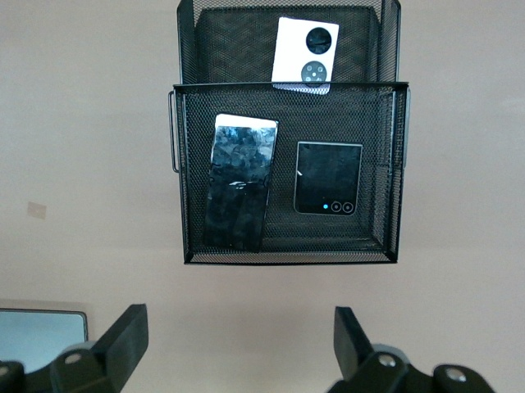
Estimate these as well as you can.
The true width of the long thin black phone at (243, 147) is 7.1 centimeters.
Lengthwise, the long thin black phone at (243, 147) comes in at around 15.9 centimeters.
